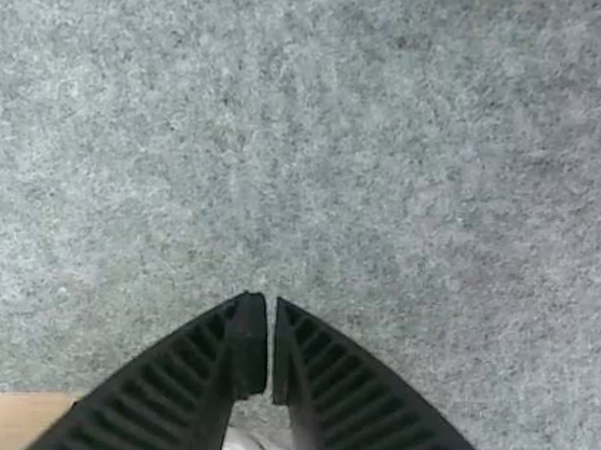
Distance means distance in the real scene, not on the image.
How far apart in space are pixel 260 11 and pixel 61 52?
0.205 feet

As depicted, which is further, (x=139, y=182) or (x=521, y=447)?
(x=521, y=447)

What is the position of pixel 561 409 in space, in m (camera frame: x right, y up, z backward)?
(0.098, -0.069, -0.251)

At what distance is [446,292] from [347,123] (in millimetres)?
71

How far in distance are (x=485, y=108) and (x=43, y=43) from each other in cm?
13.7

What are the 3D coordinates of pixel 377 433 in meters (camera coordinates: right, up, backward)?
(0.011, -0.029, -0.095)

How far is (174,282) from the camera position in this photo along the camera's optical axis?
0.762 feet

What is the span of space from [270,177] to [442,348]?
0.292 ft

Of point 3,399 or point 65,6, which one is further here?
point 3,399

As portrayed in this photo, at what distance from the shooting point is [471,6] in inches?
7.65

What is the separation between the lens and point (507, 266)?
228 mm

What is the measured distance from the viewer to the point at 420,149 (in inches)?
8.36

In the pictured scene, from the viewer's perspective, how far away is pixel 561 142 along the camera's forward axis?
211 mm

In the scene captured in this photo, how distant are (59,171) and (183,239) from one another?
46mm

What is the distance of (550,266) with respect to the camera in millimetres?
228

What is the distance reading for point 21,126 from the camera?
8.41 inches

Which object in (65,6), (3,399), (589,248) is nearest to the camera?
(65,6)

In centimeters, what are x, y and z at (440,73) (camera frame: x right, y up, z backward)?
(4.3, 4.7, -20.3)

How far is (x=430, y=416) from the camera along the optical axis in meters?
0.098

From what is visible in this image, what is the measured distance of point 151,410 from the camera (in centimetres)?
9.8

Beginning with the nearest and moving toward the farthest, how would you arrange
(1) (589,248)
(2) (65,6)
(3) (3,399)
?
(2) (65,6), (1) (589,248), (3) (3,399)

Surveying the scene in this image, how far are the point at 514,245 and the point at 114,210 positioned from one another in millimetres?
135

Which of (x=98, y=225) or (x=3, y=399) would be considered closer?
(x=98, y=225)
